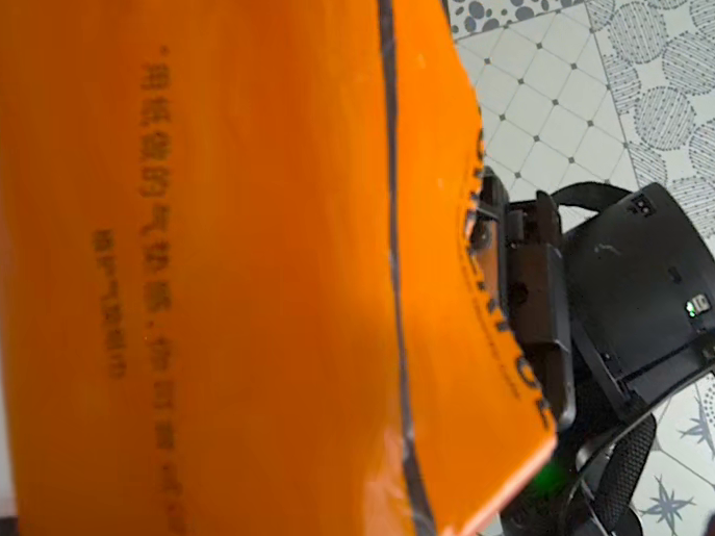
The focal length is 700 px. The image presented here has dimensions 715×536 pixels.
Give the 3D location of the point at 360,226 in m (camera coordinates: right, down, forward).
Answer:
(0.000, -0.005, 0.087)

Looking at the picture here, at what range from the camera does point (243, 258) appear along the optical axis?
0.275ft

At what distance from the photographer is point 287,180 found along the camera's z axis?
0.280 ft

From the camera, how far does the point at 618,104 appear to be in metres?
0.700

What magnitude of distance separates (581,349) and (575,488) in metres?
0.057

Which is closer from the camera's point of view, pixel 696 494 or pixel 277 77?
pixel 277 77

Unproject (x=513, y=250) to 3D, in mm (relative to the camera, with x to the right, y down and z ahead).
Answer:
(48, -6, 217)

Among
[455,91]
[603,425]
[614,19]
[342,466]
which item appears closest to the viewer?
[342,466]

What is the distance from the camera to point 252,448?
0.082 metres

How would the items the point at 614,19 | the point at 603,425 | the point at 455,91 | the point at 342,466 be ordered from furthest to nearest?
the point at 614,19, the point at 603,425, the point at 455,91, the point at 342,466

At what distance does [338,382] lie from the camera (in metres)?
0.084

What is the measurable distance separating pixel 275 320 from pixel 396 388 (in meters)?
0.017

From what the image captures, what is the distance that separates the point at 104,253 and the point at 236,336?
0.059ft

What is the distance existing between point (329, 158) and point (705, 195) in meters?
0.700

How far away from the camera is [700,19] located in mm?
686

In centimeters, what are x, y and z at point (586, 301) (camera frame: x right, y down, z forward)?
(8.7, 1.0, 26.9)

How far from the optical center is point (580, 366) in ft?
0.911

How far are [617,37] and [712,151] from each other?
0.468ft

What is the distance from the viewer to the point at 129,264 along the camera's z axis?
83mm

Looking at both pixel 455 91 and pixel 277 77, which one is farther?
pixel 455 91

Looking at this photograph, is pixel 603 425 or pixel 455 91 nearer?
pixel 455 91

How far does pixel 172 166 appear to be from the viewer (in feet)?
0.275

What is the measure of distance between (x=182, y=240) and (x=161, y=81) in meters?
0.019
